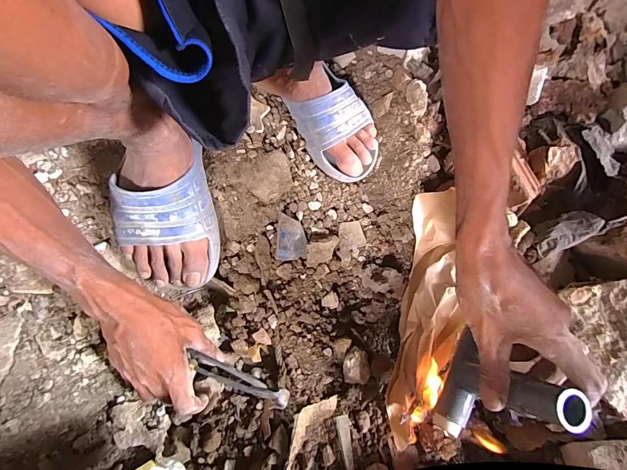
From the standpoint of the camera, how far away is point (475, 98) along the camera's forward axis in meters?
0.24

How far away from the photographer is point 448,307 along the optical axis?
0.42 m

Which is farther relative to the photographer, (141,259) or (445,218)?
(445,218)

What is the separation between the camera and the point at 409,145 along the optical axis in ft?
1.65

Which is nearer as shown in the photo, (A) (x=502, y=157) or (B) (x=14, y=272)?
(A) (x=502, y=157)

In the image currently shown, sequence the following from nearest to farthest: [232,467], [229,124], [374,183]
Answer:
[229,124] → [232,467] → [374,183]

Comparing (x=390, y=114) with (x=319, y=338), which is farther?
(x=390, y=114)

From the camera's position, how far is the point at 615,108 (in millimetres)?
475

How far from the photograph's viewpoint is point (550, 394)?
0.27 metres

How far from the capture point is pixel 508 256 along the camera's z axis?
26.9cm

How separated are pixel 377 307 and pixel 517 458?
25.4cm

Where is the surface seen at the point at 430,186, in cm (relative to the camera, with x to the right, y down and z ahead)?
(17.5, -7.3, 50.0)

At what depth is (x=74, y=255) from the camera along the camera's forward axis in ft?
0.99

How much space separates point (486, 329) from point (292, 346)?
234 millimetres

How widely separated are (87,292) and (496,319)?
1.186ft

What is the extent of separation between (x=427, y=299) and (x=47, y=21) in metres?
0.41

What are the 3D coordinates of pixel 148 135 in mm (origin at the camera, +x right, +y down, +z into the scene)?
(-163, -98, 329)

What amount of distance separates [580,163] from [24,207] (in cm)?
65.1

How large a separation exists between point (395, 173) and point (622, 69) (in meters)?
0.42

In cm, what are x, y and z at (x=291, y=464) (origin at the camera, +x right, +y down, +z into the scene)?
(-2.5, 26.1, 37.8)

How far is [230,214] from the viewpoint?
44.4cm

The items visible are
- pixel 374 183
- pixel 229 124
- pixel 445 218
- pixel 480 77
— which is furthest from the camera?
pixel 374 183

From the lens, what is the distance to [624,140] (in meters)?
0.49
